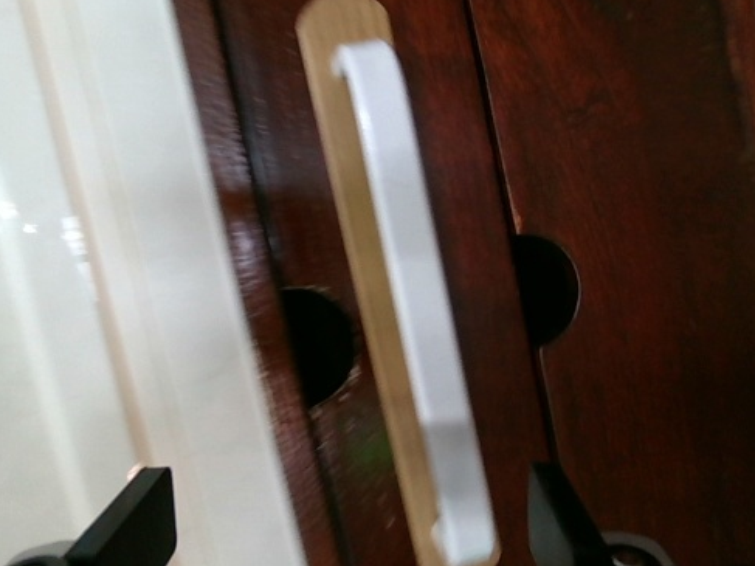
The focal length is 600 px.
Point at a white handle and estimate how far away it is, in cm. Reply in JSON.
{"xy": [411, 368], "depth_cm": 18.0}
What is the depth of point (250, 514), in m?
0.20
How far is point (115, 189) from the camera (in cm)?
19.0
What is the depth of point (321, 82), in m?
0.19
